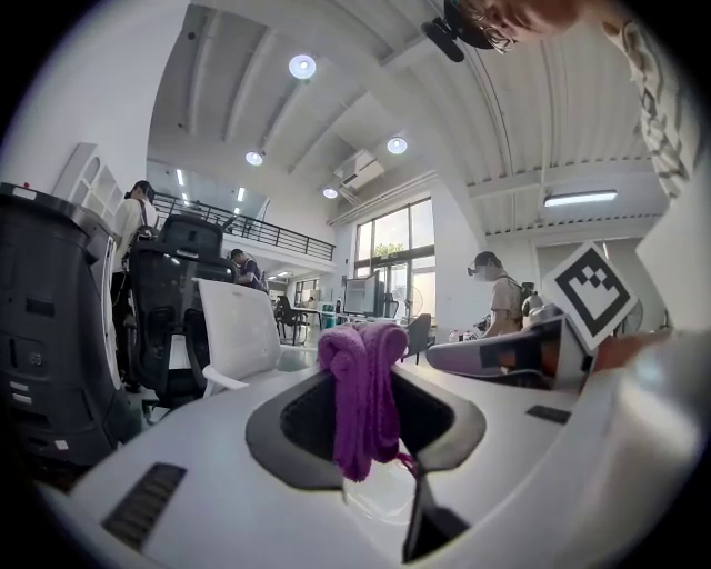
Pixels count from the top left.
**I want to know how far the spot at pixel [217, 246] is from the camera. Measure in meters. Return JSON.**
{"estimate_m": 0.647}

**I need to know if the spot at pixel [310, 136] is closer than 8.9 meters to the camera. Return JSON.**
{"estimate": true}

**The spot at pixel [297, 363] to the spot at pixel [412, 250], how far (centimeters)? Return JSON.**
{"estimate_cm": 472.5}

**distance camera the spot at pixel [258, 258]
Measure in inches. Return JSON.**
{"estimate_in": 202.7}

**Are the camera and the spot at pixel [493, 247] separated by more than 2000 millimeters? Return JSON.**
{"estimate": true}

